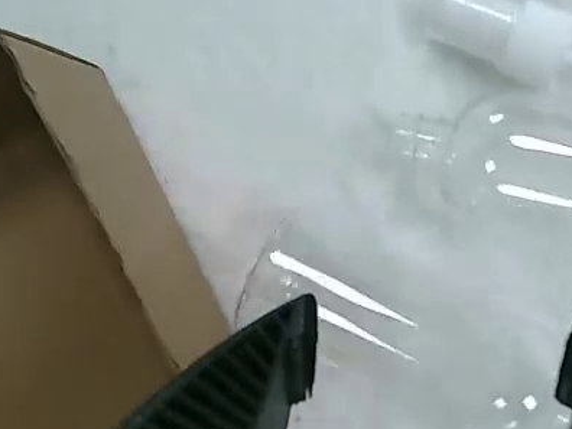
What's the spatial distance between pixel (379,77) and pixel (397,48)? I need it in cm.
1.2 centimetres
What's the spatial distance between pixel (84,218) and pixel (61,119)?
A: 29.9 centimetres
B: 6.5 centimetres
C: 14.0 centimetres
B
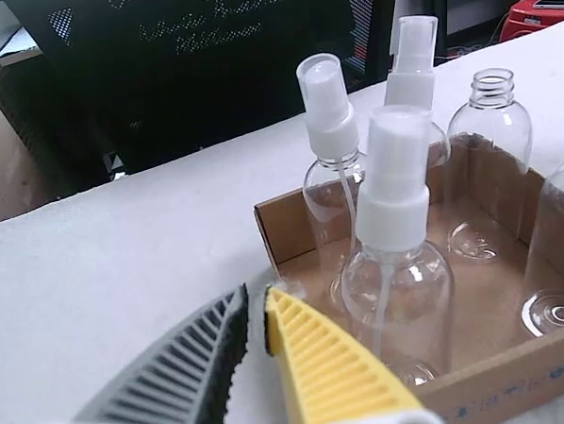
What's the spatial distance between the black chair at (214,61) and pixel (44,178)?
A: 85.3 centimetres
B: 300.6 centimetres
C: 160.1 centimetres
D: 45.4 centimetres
D
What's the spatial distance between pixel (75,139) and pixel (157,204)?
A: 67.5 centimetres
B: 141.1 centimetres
A
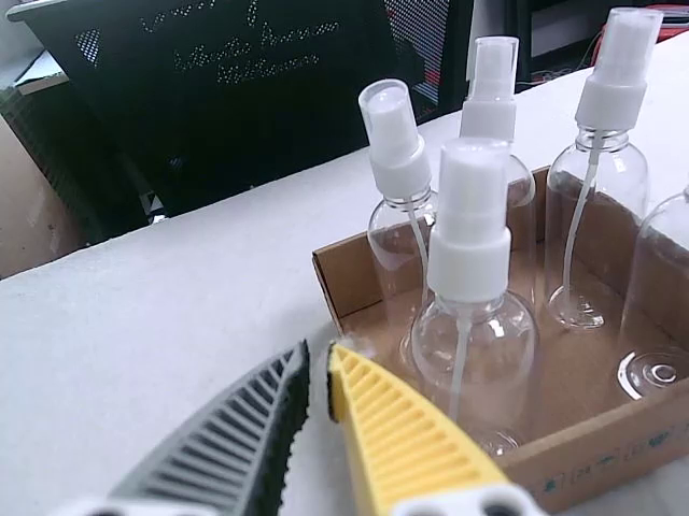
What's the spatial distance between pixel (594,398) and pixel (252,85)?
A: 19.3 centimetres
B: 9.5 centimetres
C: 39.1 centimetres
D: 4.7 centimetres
C
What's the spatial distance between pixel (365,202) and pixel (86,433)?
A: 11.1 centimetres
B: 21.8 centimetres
B
